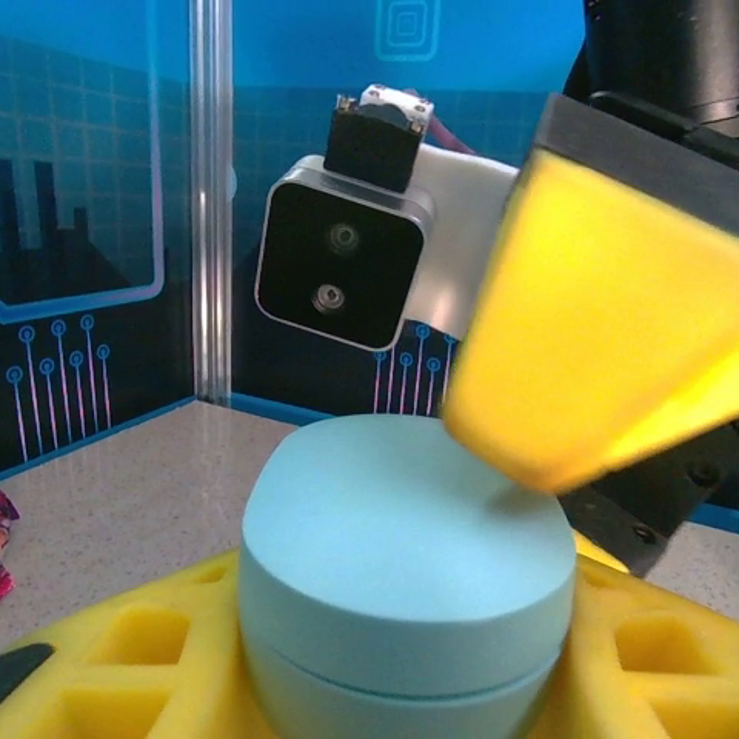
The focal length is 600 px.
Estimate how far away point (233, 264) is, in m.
0.827
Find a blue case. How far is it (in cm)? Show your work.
Location: (410, 570)
Edge pixels: (237, 576), (573, 576)
Size in the image = 573 - 237 = 336 px
Physical size ≈ 3.5 cm
Distance from the camera = focal length · physical size / size in the image = 600 · 3.5 / 336 = 6.2 cm
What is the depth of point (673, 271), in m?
0.063
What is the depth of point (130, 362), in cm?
74.4
